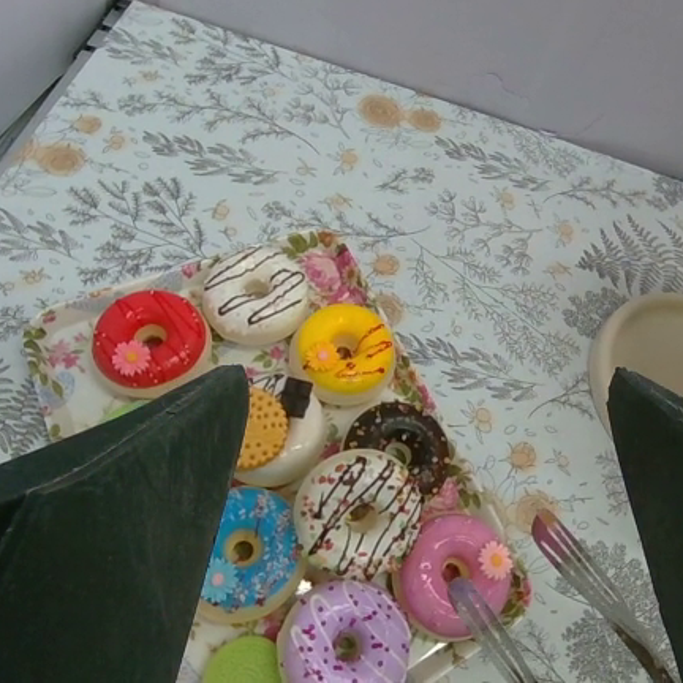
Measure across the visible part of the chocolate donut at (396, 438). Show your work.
True size ≈ 6.1 cm
Opposite edges: (360, 415), (446, 468)
Apparent size = sqrt((446 - 360)^2 + (468 - 415)^2) = 101 px
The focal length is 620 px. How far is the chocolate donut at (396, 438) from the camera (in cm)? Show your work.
Distance = focal length * true size / apparent size = 620 * 6.1 / 101 = 37.4 cm
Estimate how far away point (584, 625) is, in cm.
38.2
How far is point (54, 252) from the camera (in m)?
0.414
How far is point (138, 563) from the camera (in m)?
0.096
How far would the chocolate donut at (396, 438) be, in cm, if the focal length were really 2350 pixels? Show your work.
Distance = focal length * true size / apparent size = 2350 * 6.1 / 101 = 141.9 cm
